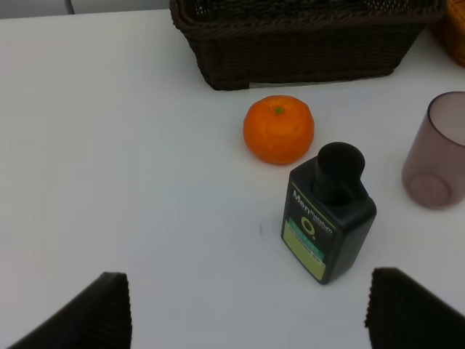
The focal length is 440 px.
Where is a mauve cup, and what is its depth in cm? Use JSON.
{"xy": [433, 172], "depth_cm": 39.1}
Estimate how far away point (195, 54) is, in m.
0.503
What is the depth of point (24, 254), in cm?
40.1
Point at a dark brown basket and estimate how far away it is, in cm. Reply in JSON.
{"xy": [244, 41], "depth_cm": 46.9}
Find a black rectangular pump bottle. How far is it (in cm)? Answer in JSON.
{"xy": [330, 210], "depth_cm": 31.5}
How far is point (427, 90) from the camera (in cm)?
53.9
